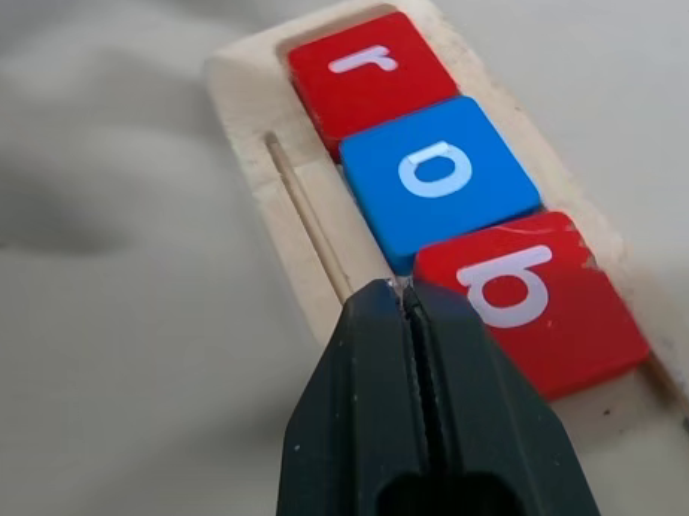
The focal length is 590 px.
relative depth pixel (x=482, y=76) wrt pixel (x=515, y=340):
4.1 cm.
depth excess of pixel (x=182, y=12) over pixel (x=63, y=276):
3.8 cm.
point-to-point distance pixel (x=486, y=391)–pixel (x=482, y=76):
9.1 cm.
Euclidean pixel (x=182, y=12)–pixel (x=515, y=340):
13.2 cm.
less depth (pixel (x=625, y=498) vs pixel (x=486, y=391)):
Pixel (x=486, y=391).
